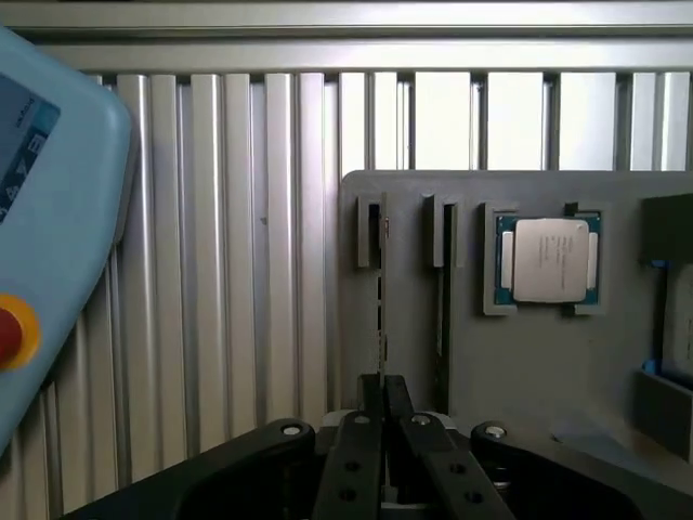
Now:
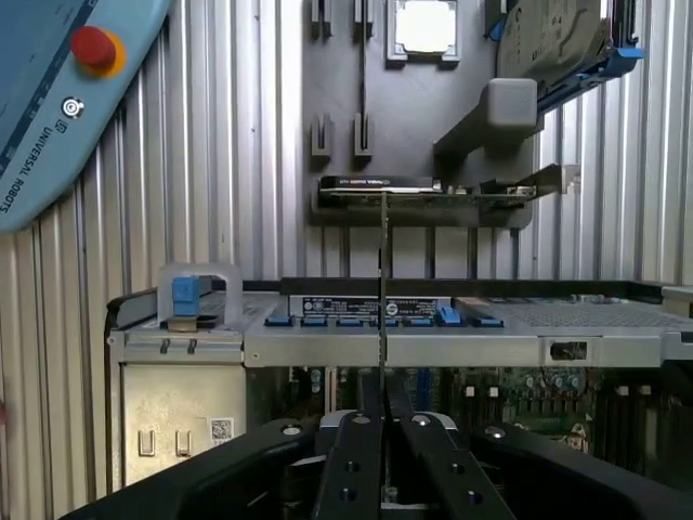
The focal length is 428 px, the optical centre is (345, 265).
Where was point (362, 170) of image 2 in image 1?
hidden
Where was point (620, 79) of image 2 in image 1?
out of view
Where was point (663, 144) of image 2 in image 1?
out of view
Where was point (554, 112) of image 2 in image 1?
out of view
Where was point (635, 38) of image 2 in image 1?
out of view
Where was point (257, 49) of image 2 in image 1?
[264, 278]
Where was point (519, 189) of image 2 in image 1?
out of view
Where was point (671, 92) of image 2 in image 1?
out of view
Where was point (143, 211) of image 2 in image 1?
out of view
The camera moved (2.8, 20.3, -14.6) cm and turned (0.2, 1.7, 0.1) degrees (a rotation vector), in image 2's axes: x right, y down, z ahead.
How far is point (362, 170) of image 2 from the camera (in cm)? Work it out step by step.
Same point in image 1: hidden, so can't triangulate
Depth: about 38.1 cm
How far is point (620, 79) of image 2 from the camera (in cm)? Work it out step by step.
Same point in image 1: out of view, so can't triangulate
Depth: about 39.2 cm
